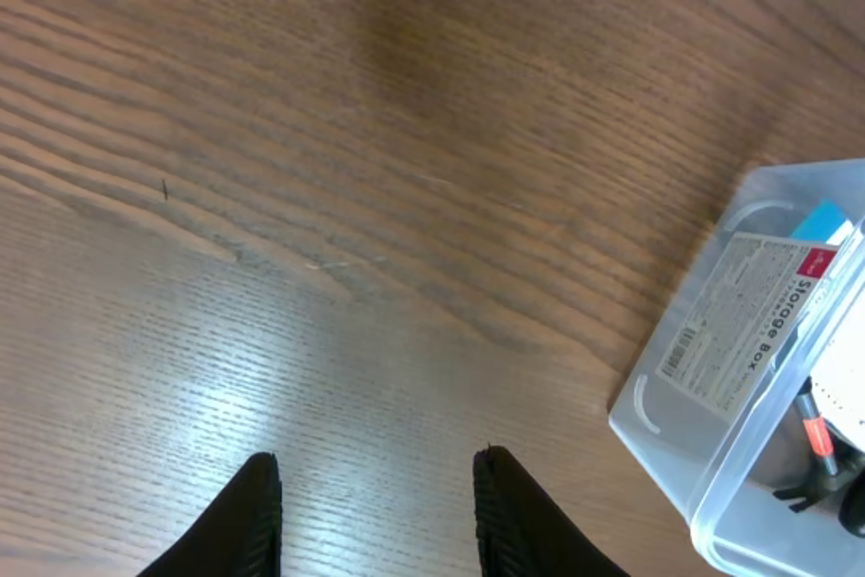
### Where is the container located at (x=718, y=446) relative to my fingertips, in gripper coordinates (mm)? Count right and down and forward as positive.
(+128, +77, +90)

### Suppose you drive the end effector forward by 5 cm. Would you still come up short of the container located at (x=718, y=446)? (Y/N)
Y

